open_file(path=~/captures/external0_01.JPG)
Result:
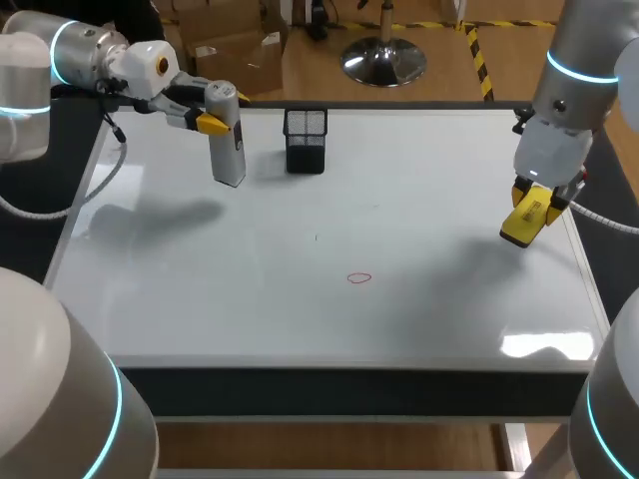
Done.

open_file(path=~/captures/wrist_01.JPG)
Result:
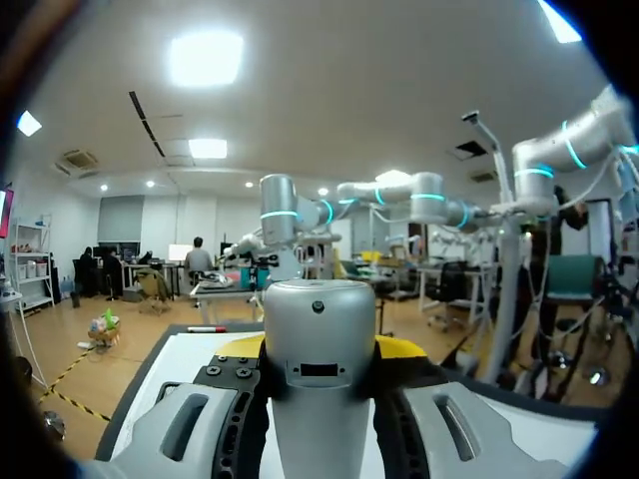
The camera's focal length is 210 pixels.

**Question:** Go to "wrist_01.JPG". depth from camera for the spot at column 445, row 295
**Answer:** 8.0 feet

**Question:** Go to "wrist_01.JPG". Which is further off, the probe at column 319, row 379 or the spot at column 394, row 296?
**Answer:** the spot at column 394, row 296

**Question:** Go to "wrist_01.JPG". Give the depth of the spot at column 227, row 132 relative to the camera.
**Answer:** 7.7 feet

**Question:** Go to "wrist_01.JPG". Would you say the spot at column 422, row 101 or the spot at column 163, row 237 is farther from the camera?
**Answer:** the spot at column 163, row 237

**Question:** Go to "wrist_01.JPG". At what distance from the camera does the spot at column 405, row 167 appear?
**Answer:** 11.8 feet

